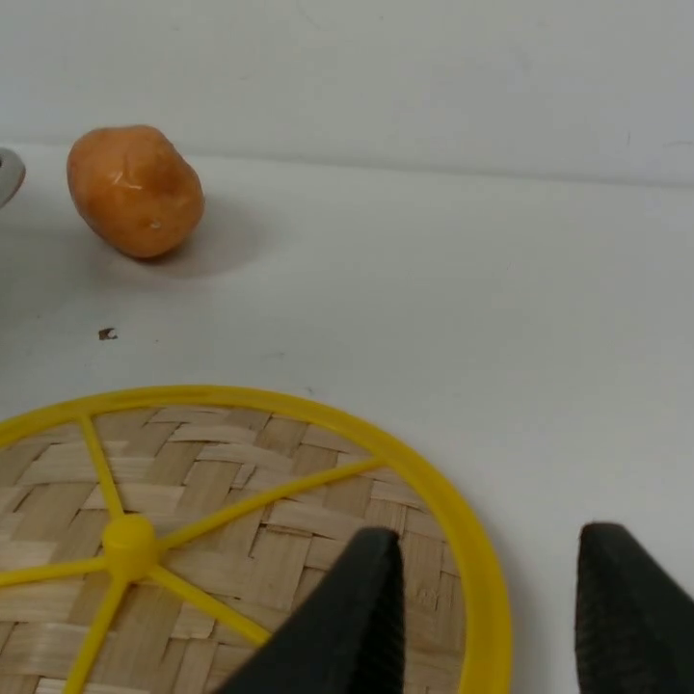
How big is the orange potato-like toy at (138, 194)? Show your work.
Physical span ≈ 7.0 cm
Edge pixels: (86, 133), (182, 245)
Apparent span = √((182 - 86)² + (245 - 133)²) = 148 px
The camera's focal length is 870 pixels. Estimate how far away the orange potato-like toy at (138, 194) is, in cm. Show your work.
Distance from the camera = focal length × physical span / apparent span = 870 × 7.0 / 148 = 41.1 cm
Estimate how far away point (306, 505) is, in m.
0.286
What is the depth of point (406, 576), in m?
0.274
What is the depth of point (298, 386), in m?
0.379
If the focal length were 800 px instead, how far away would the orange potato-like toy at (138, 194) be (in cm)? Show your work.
Distance from the camera = focal length × physical span / apparent span = 800 × 7.0 / 148 = 37.8 cm
